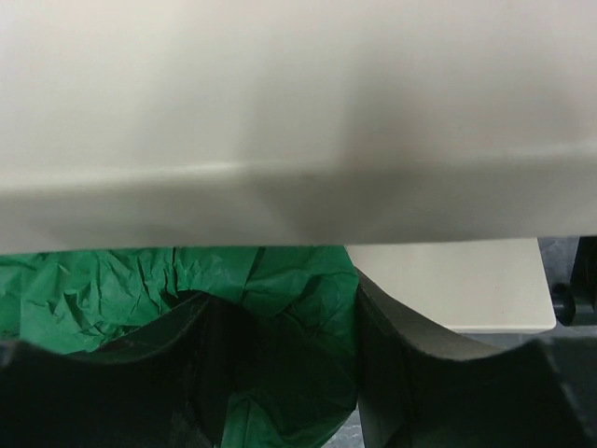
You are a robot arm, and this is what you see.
Q1. How far into the scene is pixel [371, 271], counting from the camera?
A1. The camera is 0.240 m from pixel [371, 271].

Q2. If you measured from the camera, how much farther would pixel [498, 283] be than pixel [244, 398]?
A2. 0.110 m, approximately.

Q3. Distance from camera: which is greater, pixel [376, 313] or pixel [421, 247]?
A3. Pixel [421, 247] is further.

Q4. Please report the distance between the lens and pixel [68, 277].
A4. 0.111 m from the camera.

Q5. Please tell me the depth of pixel [527, 303] as seen from the camera.
A5. Pixel [527, 303] sits about 0.217 m away.

